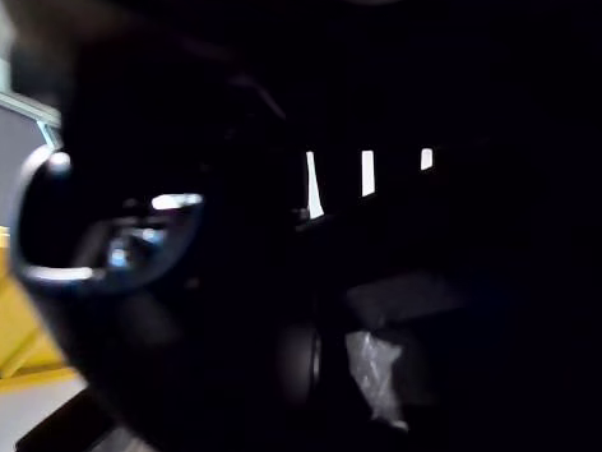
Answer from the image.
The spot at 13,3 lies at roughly 3.7 centimetres from the camera.
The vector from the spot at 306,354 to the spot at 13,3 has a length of 5.2 centimetres.
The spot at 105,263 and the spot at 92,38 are 2.2 centimetres apart.
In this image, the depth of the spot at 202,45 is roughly 4.6 centimetres.
